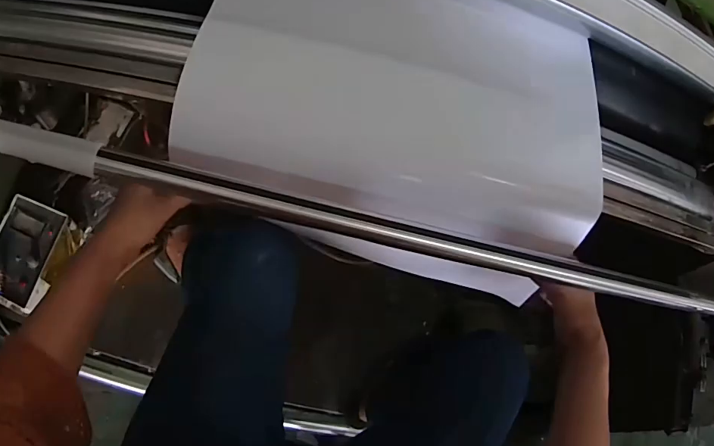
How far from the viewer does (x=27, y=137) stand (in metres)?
0.321

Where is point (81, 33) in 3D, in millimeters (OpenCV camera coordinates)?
(-271, -192, 379)

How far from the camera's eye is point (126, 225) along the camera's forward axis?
40.0 cm

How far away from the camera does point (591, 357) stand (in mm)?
437

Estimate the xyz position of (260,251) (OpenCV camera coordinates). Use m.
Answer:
(-0.107, 0.033, 0.514)

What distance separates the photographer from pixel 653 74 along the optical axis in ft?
1.782

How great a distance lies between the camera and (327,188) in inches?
17.49

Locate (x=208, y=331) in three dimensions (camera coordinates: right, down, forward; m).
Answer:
(-0.156, 0.120, 0.474)

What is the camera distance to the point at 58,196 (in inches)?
35.90

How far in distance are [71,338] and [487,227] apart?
414mm

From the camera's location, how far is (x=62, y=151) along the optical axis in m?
0.323

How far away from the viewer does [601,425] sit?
1.303 ft

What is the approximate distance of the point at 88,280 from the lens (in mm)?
370
